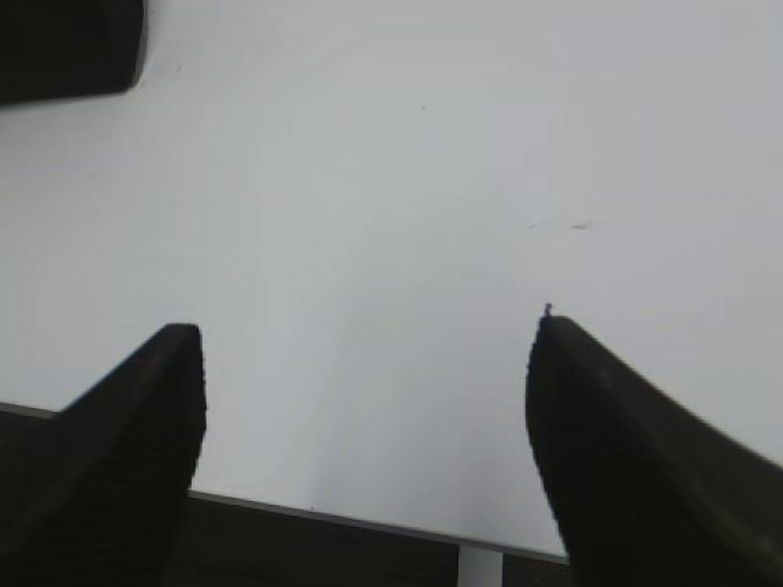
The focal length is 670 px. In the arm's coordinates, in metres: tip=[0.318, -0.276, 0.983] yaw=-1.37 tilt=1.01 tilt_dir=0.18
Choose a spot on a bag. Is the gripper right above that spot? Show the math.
Bag: pixel (32, 12)
Where the gripper would land: (346, 560)
Error right in the image ≈ -0.182 m
Error up in the image ≈ 0.277 m
Image right, in the arm's axes = (cos(yaw), sin(yaw)) = (cos(-1.37), sin(-1.37)) = (0.199, -0.980)
Image up, in the arm's axes = (-sin(yaw), cos(yaw)) = (0.980, 0.199)
Move = error right × image right + error up × image up = -0.182 × (0.199, -0.980) + 0.277 × (0.980, 0.199) = (0.235, 0.233) m
Target = tip + move = (0.318, -0.276) + (0.235, 0.233) = (0.553, -0.043) m
Length of the move = √(0.235² + 0.233²) = 0.331 m
Lined up (within 0.02 m)? 0.331 ≥ 0.02, so no
